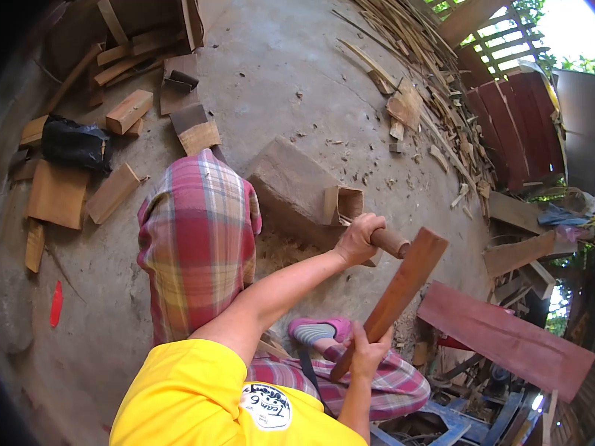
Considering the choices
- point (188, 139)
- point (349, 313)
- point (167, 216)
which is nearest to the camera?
point (167, 216)

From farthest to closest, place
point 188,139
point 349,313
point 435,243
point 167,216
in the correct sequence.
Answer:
point 349,313 → point 188,139 → point 435,243 → point 167,216

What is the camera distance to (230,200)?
7.48 inches

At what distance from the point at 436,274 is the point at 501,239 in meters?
1.657

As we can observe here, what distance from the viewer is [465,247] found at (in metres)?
1.278

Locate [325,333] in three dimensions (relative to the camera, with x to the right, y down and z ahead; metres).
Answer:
(0.081, 0.341, 0.638)

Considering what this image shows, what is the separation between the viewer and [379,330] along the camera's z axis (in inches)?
13.46

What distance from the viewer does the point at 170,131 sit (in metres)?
0.543

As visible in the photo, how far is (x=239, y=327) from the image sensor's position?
0.778 ft

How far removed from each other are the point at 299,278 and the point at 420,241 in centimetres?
19.4

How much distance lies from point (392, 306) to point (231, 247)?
0.878ft

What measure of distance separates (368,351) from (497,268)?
2.265 m

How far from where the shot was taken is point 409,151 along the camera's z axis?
3.196 ft

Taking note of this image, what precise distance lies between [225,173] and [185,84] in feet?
1.839

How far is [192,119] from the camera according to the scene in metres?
0.544

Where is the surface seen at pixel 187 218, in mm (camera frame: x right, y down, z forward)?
(-89, -4, 168)

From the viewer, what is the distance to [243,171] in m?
0.636

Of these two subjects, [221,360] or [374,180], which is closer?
[221,360]

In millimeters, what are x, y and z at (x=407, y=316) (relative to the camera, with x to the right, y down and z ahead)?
(538, 465, 966)

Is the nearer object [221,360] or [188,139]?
[221,360]

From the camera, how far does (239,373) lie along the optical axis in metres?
0.179

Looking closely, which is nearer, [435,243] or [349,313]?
[435,243]

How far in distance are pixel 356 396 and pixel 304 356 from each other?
163mm
